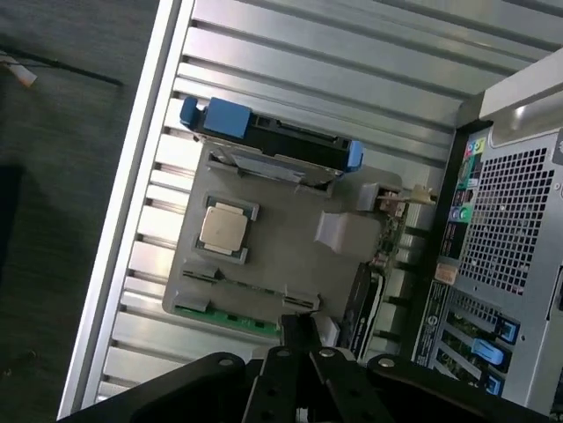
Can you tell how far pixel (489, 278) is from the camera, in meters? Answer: 0.280 meters
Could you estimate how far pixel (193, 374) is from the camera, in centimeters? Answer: 9.0 centimeters
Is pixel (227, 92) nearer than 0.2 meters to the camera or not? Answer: No
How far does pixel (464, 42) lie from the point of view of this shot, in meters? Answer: 0.383 meters
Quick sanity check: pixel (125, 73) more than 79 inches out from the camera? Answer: No
